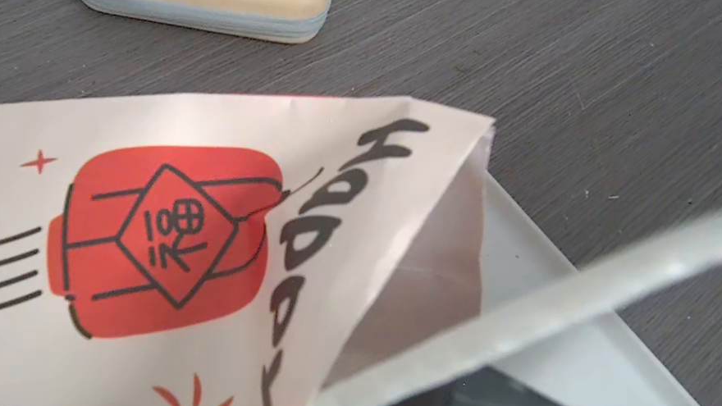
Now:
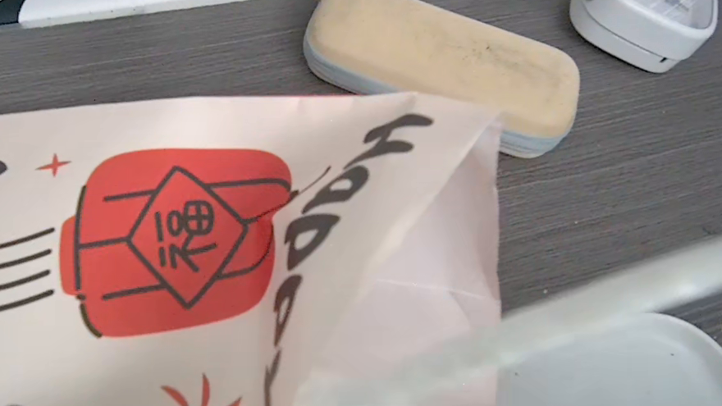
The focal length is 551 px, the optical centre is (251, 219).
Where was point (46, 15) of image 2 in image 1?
out of view
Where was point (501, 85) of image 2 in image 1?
out of view
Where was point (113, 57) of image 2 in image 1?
out of view
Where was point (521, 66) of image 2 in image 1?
out of view
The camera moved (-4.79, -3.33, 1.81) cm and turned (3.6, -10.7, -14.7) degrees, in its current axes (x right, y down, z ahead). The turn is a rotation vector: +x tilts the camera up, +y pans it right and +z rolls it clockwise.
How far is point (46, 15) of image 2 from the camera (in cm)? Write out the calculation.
Same point in image 1: out of view, so can't triangulate
Estimated depth ≈ 43.6 cm
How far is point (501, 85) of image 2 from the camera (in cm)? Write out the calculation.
Same point in image 1: out of view, so can't triangulate
Estimated depth ≈ 33.8 cm
